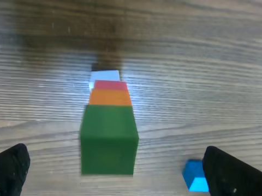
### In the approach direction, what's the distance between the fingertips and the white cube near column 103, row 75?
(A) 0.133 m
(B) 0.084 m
B

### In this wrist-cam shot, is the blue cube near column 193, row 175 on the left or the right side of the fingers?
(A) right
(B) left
A

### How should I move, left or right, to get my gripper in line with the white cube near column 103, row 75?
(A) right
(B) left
B

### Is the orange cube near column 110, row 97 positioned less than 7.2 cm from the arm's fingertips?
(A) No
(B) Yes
B

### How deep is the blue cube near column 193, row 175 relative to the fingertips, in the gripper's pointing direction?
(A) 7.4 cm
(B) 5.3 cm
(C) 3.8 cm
A

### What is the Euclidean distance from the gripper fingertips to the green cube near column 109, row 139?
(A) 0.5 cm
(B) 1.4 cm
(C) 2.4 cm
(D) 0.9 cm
C

